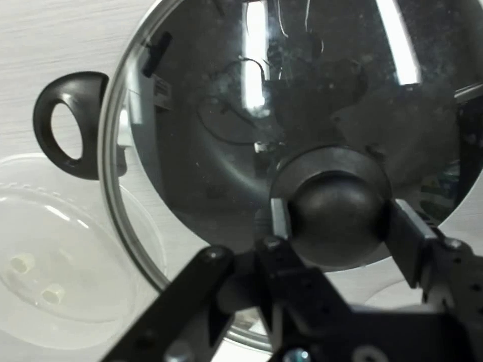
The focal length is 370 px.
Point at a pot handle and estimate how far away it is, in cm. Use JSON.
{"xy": [77, 91], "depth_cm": 25.5}
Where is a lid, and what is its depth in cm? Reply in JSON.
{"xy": [260, 83], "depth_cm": 20.4}
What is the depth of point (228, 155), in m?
0.217
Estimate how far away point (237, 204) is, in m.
0.225
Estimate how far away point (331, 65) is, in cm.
20.0
